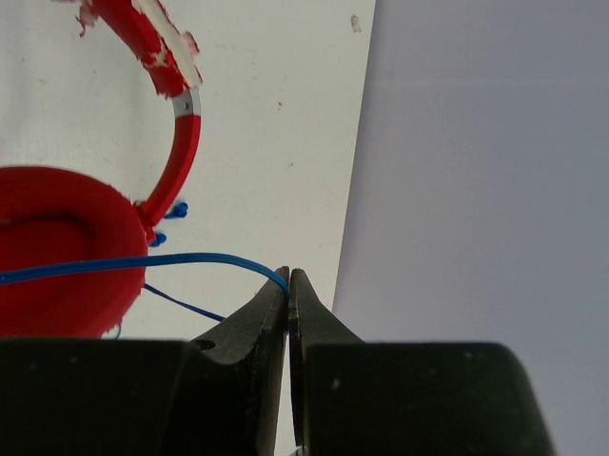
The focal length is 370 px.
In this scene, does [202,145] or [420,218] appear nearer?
[202,145]

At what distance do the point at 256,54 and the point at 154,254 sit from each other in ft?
0.925

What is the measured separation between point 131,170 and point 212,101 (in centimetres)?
12.9

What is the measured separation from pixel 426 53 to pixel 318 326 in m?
0.636

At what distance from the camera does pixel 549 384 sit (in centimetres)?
52.6

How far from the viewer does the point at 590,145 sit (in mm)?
476

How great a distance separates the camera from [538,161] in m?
0.514

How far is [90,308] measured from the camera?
5.44 inches

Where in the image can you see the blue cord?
(191, 259)

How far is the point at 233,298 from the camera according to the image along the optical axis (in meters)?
0.544

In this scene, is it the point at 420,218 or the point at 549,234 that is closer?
the point at 549,234

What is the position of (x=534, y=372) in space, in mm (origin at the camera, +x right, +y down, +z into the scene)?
(336, 204, 539)

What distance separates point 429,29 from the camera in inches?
23.49

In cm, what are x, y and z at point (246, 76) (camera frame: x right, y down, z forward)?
(-7.4, -20.1, 47.4)

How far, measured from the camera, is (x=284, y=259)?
609 millimetres

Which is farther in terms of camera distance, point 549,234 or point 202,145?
point 549,234

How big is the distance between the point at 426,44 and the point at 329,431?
68.7 cm

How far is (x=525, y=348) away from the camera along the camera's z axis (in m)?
0.544
